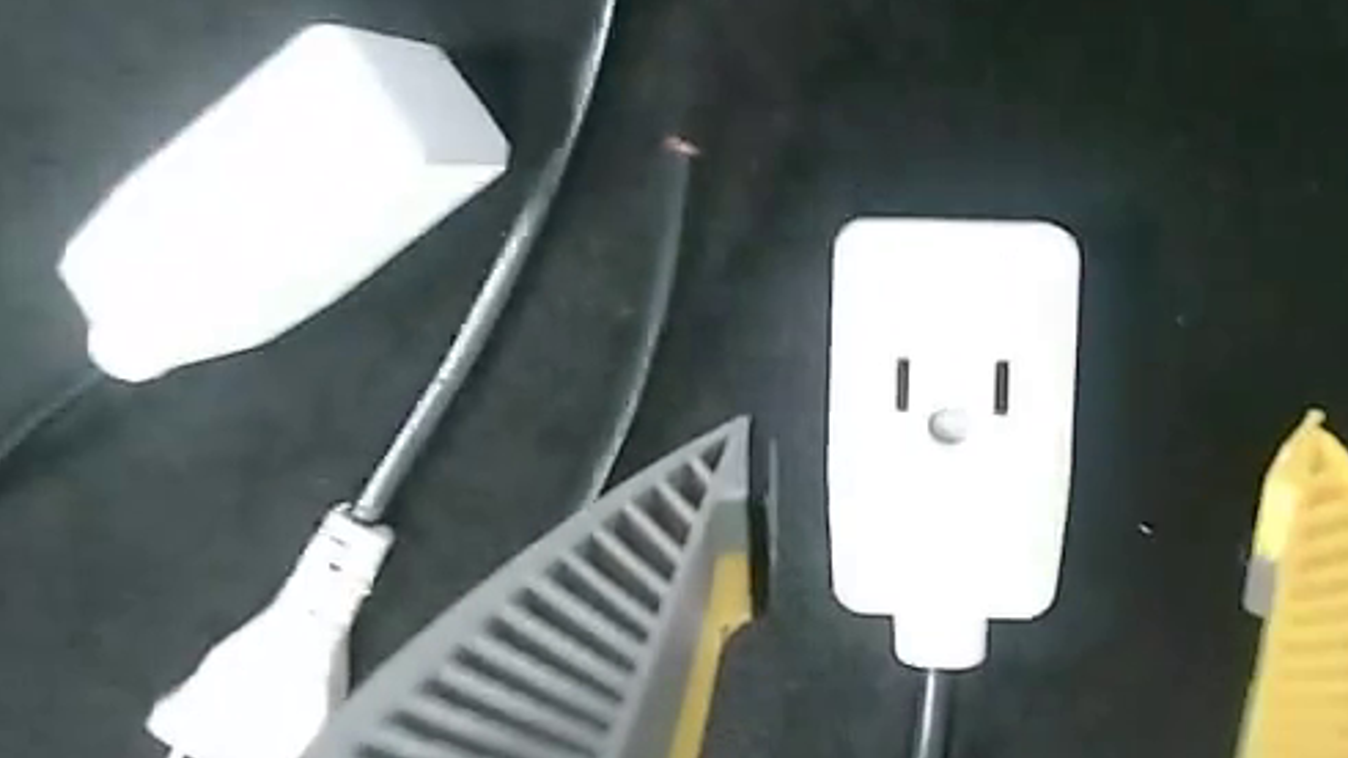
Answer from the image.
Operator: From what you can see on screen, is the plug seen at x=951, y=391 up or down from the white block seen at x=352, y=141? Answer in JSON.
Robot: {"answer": "down"}
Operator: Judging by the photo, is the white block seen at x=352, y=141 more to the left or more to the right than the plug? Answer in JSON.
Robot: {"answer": "left"}
